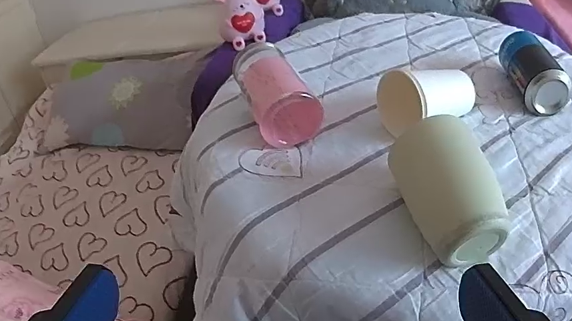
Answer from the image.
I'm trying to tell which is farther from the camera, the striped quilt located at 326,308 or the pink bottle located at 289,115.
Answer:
The pink bottle is the farther one.
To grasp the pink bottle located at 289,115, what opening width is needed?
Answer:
Somewhere near 58 millimetres.
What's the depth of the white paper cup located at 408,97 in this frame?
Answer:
That's 386 millimetres.
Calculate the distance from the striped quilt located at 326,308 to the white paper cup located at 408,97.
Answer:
I'd say 212 millimetres.
